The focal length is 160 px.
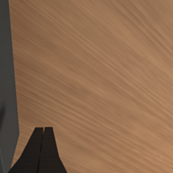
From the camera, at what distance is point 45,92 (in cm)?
16.7

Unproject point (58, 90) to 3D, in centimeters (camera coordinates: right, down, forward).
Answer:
(-3.0, 0.4, 16.8)

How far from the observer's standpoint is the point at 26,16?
0.413 feet

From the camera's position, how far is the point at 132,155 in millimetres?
243

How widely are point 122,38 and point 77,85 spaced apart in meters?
0.061

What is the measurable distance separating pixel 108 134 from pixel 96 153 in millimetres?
39

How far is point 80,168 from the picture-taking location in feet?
0.805

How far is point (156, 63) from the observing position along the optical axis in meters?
0.168

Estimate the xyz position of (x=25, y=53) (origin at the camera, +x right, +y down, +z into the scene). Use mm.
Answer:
(-56, -30, 141)

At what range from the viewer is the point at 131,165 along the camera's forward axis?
255 mm

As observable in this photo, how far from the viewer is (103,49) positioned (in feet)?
0.499

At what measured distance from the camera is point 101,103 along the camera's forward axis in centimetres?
18.5

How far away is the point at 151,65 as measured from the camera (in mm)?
169

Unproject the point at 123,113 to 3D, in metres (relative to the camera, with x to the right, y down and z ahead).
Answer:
(0.041, 0.030, 0.197)
